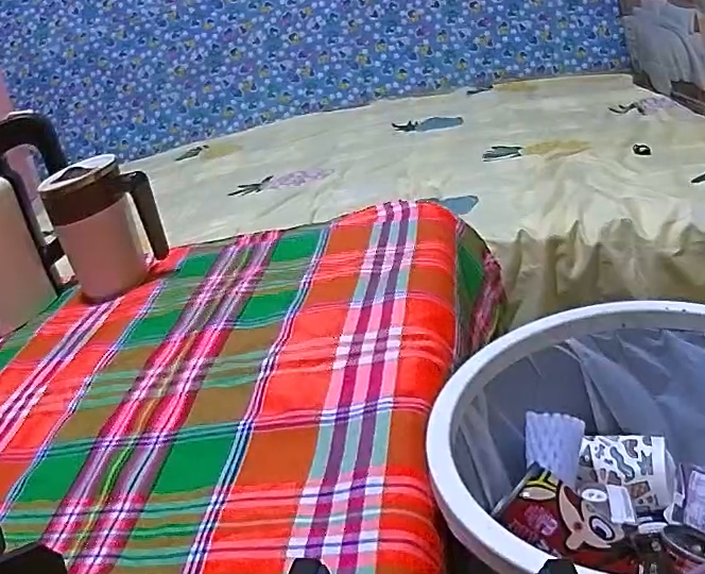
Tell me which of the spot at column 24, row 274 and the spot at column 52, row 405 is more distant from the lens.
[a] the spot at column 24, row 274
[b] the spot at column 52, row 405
a
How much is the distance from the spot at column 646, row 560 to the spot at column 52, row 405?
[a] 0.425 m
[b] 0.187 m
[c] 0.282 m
a
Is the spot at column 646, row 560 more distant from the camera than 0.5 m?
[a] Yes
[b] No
b
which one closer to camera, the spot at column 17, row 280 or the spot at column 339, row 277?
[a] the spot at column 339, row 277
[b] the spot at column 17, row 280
a
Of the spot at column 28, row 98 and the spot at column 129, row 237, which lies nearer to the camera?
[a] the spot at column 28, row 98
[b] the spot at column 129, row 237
b
